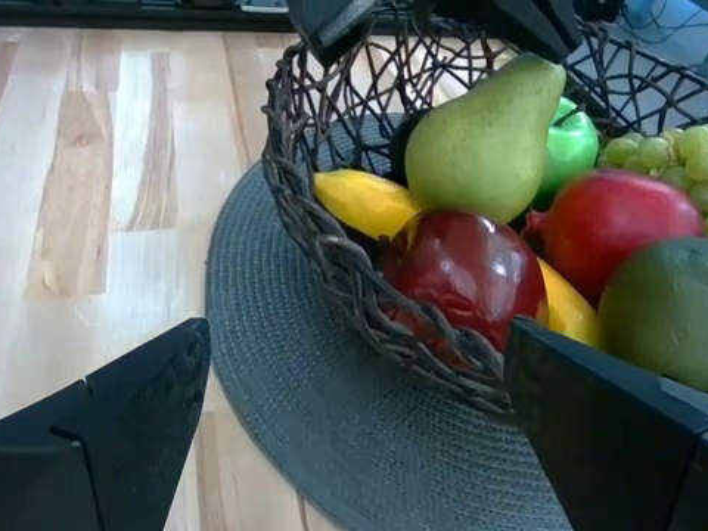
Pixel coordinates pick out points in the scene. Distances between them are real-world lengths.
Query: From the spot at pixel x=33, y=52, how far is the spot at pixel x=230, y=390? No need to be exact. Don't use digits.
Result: three hundred seventy-eight millimetres
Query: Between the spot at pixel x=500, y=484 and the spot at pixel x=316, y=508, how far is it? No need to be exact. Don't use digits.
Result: ninety-one millimetres
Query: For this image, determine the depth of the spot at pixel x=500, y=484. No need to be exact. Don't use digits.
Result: two hundred thirty-eight millimetres
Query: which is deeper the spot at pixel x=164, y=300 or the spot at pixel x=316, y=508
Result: the spot at pixel x=164, y=300
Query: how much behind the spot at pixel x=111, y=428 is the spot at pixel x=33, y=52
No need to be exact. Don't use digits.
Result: three hundred forty-six millimetres
